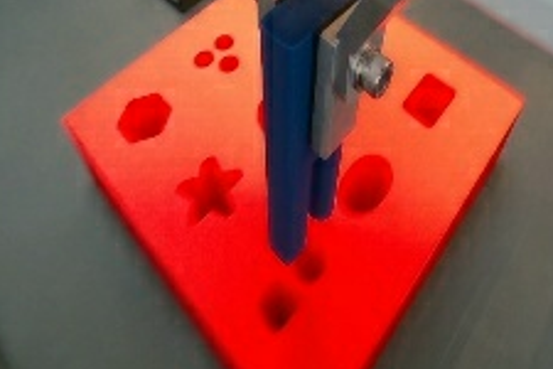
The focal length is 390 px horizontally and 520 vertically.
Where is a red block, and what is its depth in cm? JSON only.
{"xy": [175, 141], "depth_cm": 25.2}
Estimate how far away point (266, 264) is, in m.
0.21
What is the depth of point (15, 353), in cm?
24.1
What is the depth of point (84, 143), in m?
0.25
